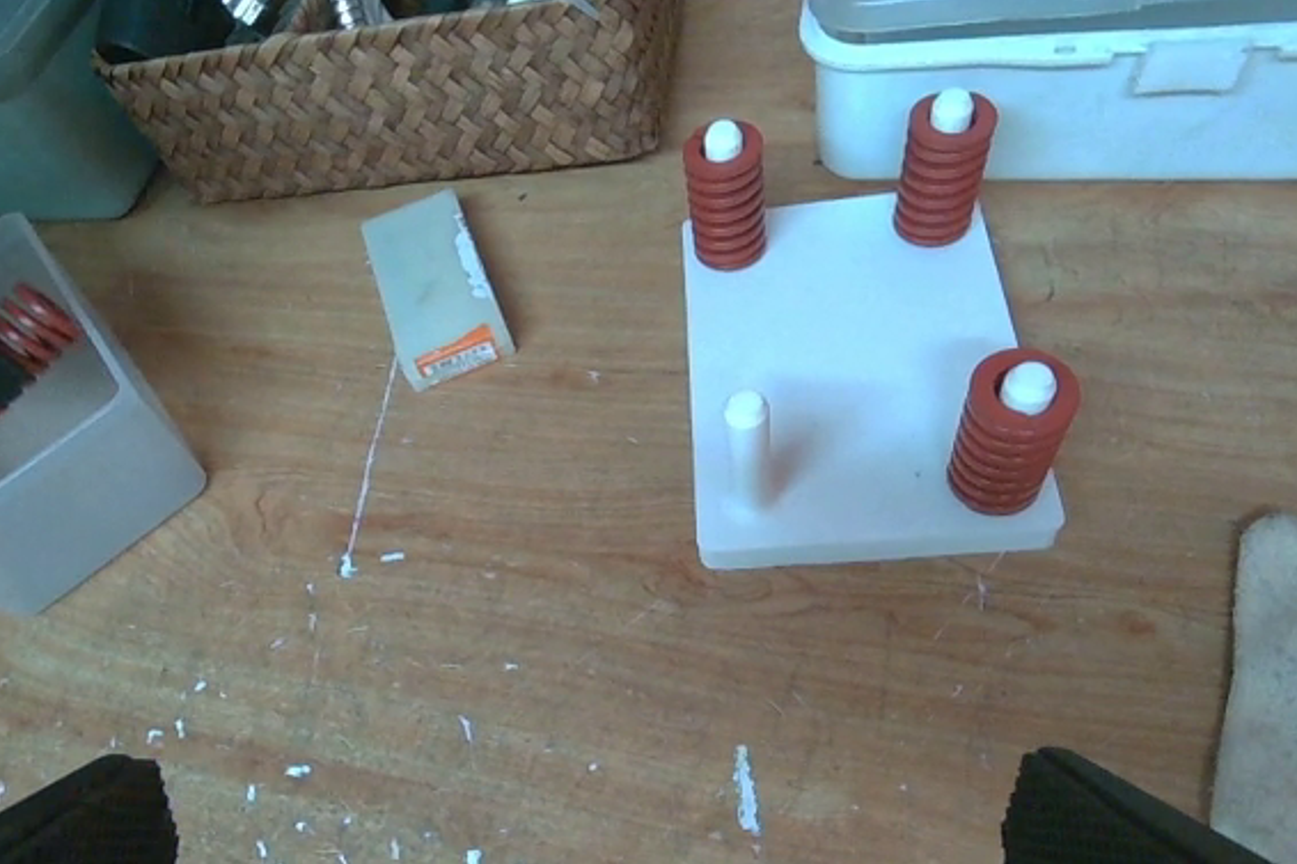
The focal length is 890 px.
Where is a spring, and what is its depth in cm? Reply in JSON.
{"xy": [1007, 448], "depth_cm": 26.1}
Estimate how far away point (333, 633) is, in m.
0.338
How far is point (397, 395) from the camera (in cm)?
38.9
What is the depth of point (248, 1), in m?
0.397
